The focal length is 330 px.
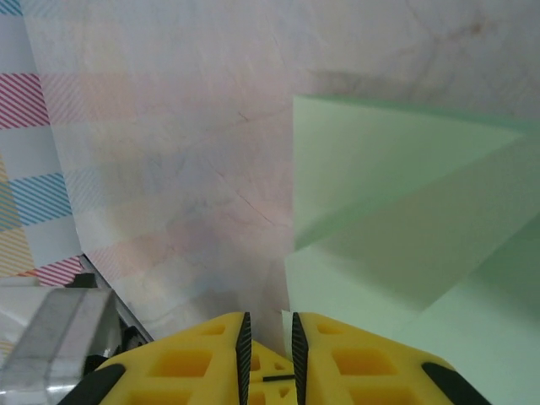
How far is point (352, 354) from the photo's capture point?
0.069m

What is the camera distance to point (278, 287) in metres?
0.168

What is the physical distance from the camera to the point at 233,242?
0.192m

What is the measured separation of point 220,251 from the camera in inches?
8.08

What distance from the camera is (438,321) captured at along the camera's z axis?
105mm

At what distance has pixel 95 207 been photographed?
44.4 centimetres

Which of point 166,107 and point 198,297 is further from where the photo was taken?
point 198,297

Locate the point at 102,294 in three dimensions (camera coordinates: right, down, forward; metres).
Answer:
(-0.064, 0.035, 0.128)

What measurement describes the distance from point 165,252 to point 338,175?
203mm

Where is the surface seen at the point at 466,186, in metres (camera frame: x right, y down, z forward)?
(0.053, -0.004, 0.087)

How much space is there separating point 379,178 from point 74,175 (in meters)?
0.515

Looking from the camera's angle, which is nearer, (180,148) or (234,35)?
(234,35)

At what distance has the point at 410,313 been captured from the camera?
0.364 feet

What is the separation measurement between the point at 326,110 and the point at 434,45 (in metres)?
0.039

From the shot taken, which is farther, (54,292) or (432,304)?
(54,292)

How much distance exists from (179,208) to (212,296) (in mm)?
66

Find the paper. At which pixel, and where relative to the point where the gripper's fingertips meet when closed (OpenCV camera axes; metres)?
(405, 219), offset (0.042, -0.030, 0.010)

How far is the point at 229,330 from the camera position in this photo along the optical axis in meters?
0.077
